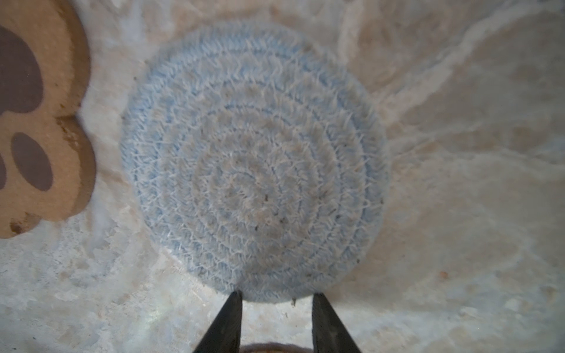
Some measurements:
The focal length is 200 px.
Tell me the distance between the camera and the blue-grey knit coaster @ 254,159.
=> The blue-grey knit coaster @ 254,159 sits 3.2 in from the camera.
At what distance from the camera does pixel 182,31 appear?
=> Pixel 182,31 has a depth from the camera of 3.0 in.
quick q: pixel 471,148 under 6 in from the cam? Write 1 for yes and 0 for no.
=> 1
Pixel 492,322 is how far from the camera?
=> The distance from the camera to pixel 492,322 comes out to 3.4 in.
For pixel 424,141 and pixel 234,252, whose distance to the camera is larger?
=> From the camera's viewpoint, the farther of pixel 424,141 and pixel 234,252 is pixel 234,252.
